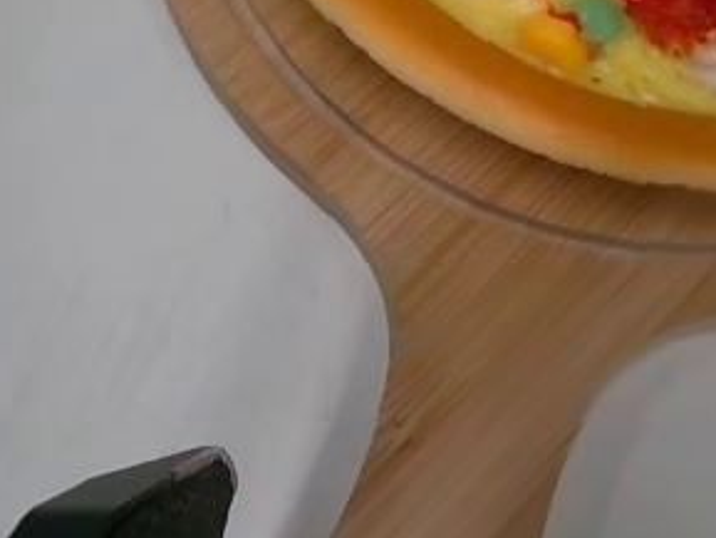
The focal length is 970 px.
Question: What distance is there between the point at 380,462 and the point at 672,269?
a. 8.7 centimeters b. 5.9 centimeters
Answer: b

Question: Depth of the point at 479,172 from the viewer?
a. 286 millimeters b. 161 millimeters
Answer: b

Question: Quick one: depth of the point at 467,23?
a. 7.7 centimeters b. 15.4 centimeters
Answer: b

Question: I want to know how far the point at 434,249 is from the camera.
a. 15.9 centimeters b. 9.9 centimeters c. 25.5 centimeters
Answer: a

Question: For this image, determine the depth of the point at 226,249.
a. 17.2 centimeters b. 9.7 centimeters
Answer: a

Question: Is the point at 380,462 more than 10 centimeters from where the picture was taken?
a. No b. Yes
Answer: b

